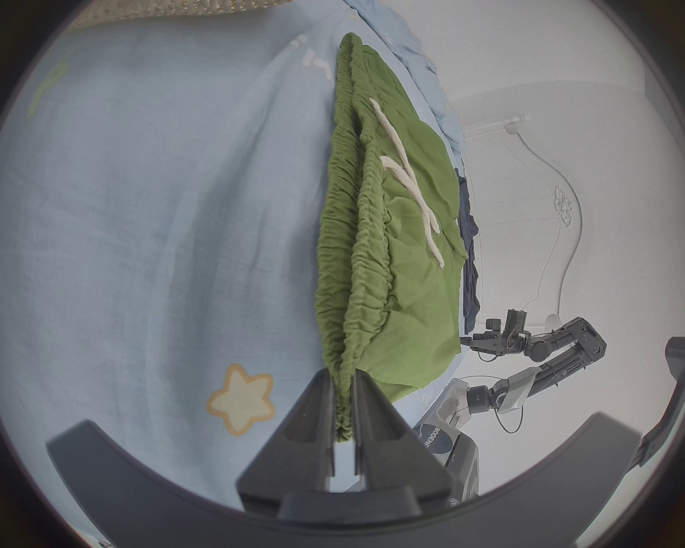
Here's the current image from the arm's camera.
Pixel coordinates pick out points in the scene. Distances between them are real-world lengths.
If I drew a straight line from the spot at pixel <305, 138> to the spot at pixel <380, 254>, how long would it be?
Answer: 9.1 cm.
Need the closer of the spot at pixel <216, 193> and the spot at pixel <305, 138> to the camera.
Answer: The spot at pixel <216, 193>.
The spot at pixel <287, 361> is how far from the camera?
Answer: 9.1 cm.
Quick one: depth of the spot at pixel <464, 414>?
Answer: 38.7 cm.
How far off is the spot at pixel <314, 281> from whoever took this picture?
Answer: 11.0 cm.
